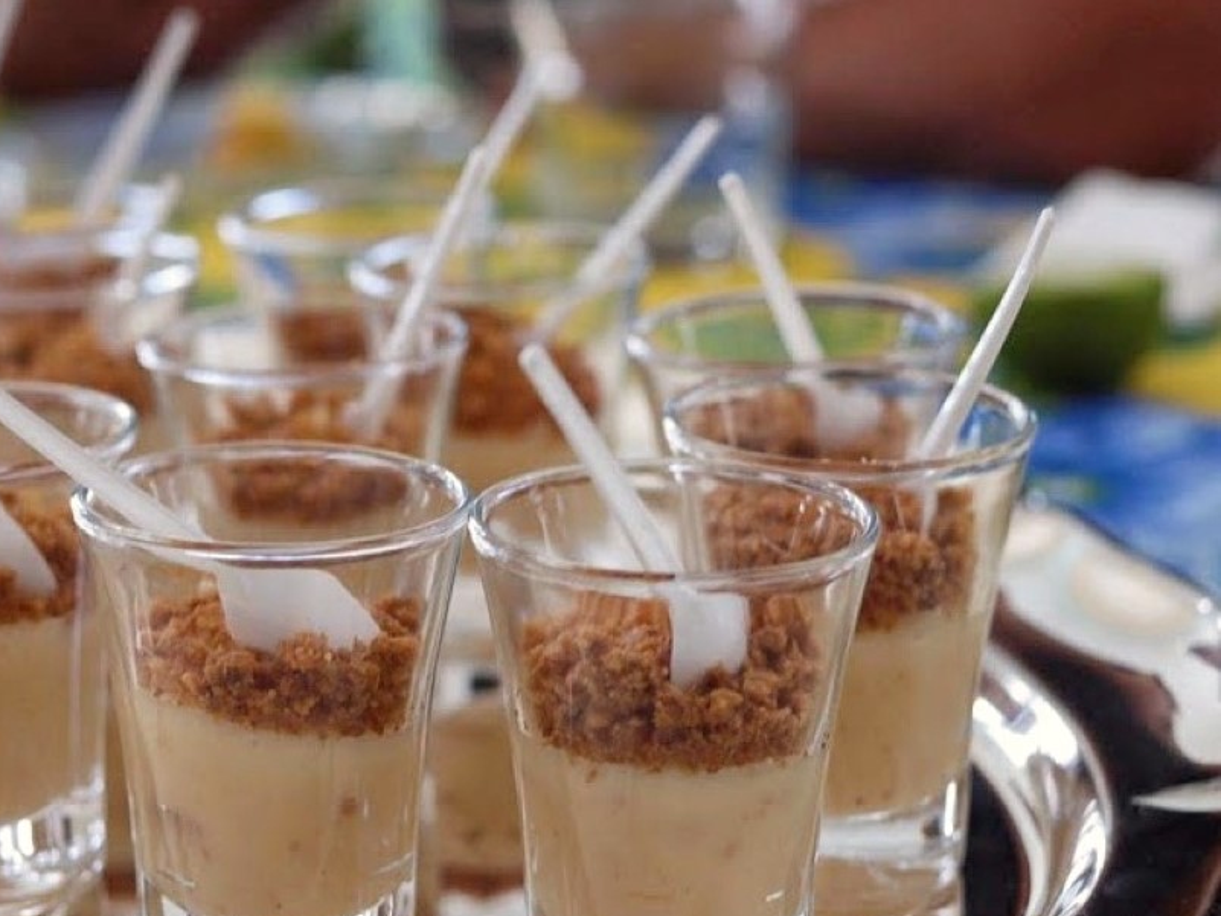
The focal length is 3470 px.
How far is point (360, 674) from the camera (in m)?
0.425
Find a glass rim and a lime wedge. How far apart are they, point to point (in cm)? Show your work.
Glass rim: pixel (692, 579), depth ≈ 40.4 cm
Lime wedge: pixel (1079, 329), depth ≈ 67.7 cm
Gap across the image ≈ 11.8 cm
Depth gap = 67.7 - 40.4 = 27.3 cm
Distance = sqrt(gap across the image^2 + depth gap^2) = sqrt(11.8^2 + 27.3^2) = 29.7 cm
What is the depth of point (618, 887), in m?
0.424
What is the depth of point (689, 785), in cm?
41.7
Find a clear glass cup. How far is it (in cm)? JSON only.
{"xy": [276, 718], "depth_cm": 42.6}
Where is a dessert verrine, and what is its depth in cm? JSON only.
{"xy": [668, 739], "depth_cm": 41.4}
